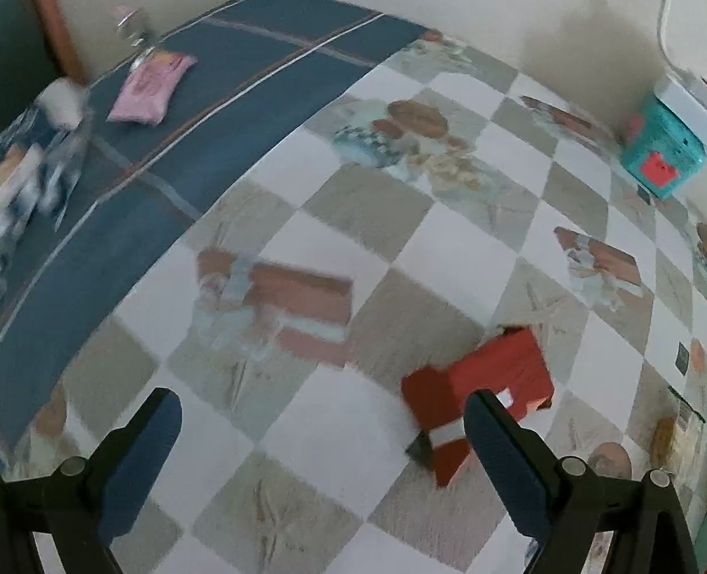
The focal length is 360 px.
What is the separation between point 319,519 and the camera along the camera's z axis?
143mm

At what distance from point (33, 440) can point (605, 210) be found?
45.6 centimetres

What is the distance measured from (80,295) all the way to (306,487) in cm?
17.7

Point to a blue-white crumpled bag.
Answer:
(17, 179)

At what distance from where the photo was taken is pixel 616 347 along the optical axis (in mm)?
196

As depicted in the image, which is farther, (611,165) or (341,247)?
(611,165)

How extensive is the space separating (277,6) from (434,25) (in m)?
0.205

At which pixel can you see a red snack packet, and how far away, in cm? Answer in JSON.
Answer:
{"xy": [503, 366], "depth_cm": 15.7}

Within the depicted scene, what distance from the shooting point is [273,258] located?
0.651 feet

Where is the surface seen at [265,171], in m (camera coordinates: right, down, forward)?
(-0.058, -0.078, 0.225)

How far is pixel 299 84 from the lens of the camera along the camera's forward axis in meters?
0.271

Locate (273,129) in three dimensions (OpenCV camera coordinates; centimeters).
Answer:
(-5.8, -11.9, 24.3)

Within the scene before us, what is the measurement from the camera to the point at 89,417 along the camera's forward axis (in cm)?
14.7

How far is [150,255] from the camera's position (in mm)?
191

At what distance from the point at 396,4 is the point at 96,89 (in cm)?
37.1

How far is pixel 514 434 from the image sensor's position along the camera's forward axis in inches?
3.27

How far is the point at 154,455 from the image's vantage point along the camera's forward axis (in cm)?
7.9

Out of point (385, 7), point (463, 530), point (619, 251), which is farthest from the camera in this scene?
point (385, 7)

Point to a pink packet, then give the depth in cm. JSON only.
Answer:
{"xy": [150, 80], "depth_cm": 22.3}

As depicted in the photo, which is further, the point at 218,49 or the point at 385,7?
the point at 385,7
